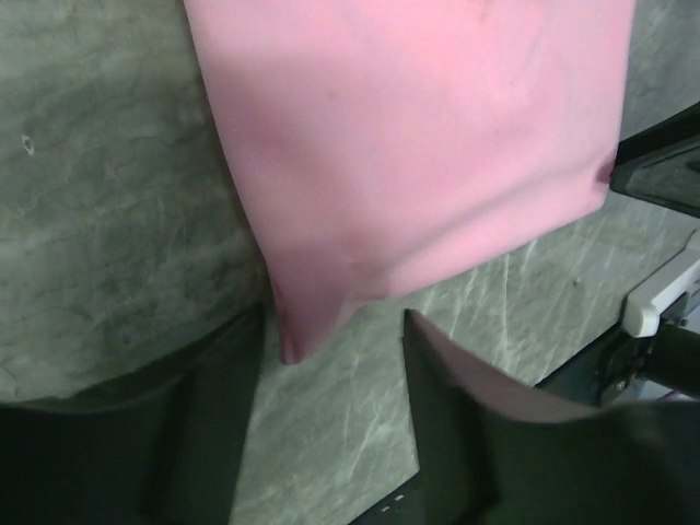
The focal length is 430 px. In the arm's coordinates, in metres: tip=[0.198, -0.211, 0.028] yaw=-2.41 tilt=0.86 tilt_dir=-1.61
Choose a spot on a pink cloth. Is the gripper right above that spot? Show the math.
Pink cloth: pixel (407, 139)
Where the gripper would land: (331, 315)
Gap right in the picture ≈ 0.028 m
Gap up in the picture ≈ 0.060 m
Picture right, in the arm's axes = (cos(yaw), sin(yaw)) = (cos(-2.41), sin(-2.41)) = (-0.744, -0.668)
Picture up, in the arm's axes = (-sin(yaw), cos(yaw)) = (0.668, -0.744)
Move = gap right × picture right + gap up × picture up = 0.028 × (-0.744, -0.668) + 0.060 × (0.668, -0.744) = (0.019, -0.063) m
Target = tip + move = (0.198, -0.211) + (0.019, -0.063) = (0.217, -0.274) m
Length of the move = √(0.019² + (-0.063)²) = 0.066 m
Lined up (within 0.02 m)? 0.066 ≥ 0.02, so no
